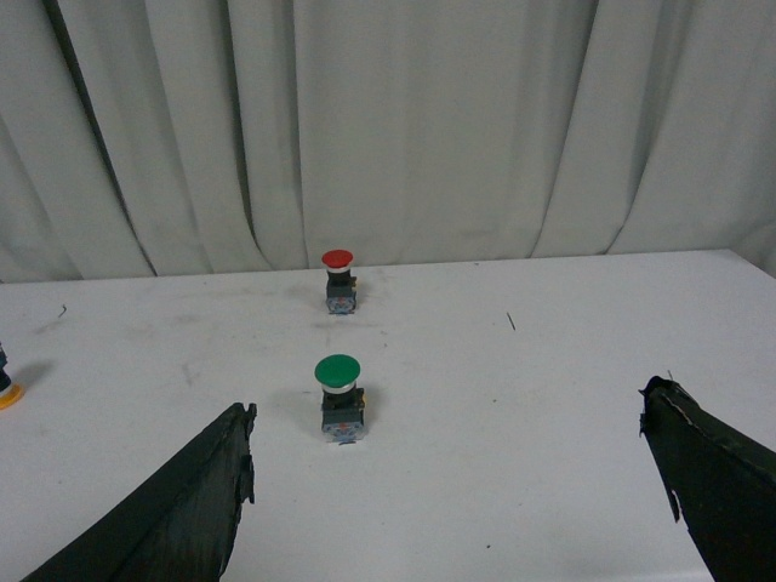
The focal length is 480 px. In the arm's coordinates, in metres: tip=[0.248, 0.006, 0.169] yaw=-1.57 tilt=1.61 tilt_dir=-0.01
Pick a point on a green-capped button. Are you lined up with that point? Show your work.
Green-capped button: at (337, 370)
Where the gripper would land if lowered vertically: below the image
Offset right in the image ≈ -0.057 m
Offset up in the image ≈ 0.252 m
Image right, in the arm's axes = (cos(yaw), sin(yaw)) = (cos(-1.57), sin(-1.57)) = (0.001, -1.000)
Image up, in the arm's axes = (-sin(yaw), cos(yaw)) = (1.000, 0.001)
Move = offset right × image right + offset up × image up = -0.057 × (0.001, -1.000) + 0.252 × (1.000, 0.001) = (0.252, 0.057) m
Target = tip + move = (0.248, 0.006) + (0.252, 0.057) = (0.500, 0.063) m
Distance to move = √(0.252² + 0.057²) = 0.258 m
Lined up (within 0.02 m)? 0.258 ≥ 0.02, so no
